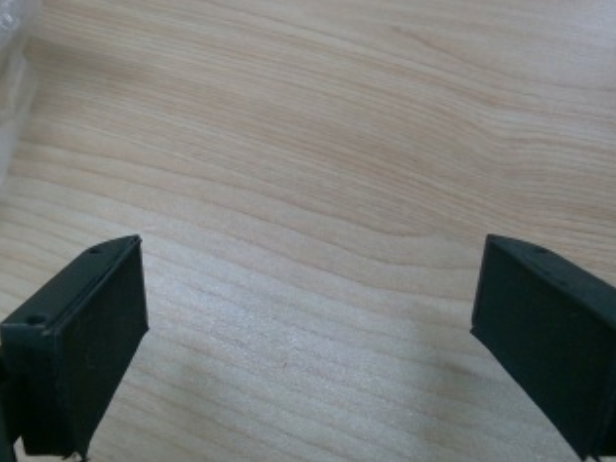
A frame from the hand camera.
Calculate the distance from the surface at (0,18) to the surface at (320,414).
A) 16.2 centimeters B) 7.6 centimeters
A)

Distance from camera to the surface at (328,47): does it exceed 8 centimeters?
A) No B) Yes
B)

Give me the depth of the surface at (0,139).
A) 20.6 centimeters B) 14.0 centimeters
B)

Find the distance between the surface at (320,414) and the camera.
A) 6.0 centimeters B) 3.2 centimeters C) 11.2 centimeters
C)

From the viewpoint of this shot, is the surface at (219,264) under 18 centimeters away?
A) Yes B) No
A)

